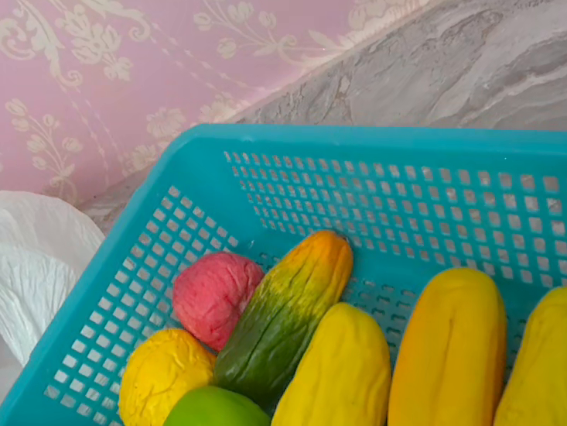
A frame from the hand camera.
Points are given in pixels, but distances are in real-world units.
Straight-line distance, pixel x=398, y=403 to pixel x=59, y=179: 0.549 m.
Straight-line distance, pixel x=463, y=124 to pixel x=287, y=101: 0.205 m.
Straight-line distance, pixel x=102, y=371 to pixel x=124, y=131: 0.323 m.
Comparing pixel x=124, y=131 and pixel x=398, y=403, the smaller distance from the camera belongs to pixel x=398, y=403.
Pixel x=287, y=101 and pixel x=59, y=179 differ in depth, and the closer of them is pixel x=287, y=101.
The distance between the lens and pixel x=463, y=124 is 0.418 m.
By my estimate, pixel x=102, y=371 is 0.388 m from the camera.
